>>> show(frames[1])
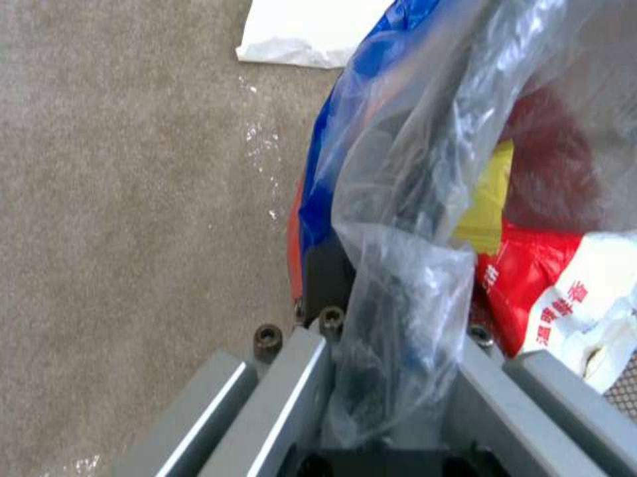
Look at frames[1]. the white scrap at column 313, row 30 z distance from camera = 43.2 centimetres
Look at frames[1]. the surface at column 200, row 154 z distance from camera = 39.6 centimetres
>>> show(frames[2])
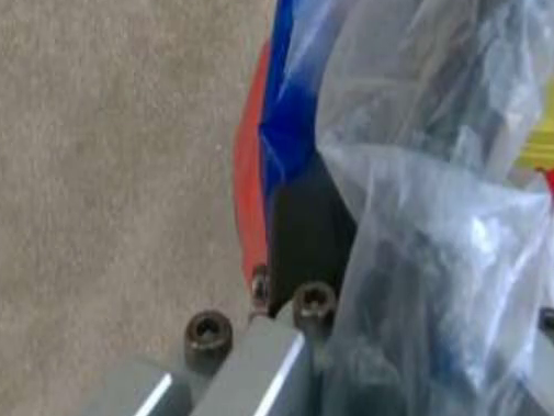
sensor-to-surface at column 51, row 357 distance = 41.9 centimetres
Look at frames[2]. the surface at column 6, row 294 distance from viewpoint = 41.1 centimetres
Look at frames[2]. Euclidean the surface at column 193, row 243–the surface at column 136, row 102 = 9.7 centimetres
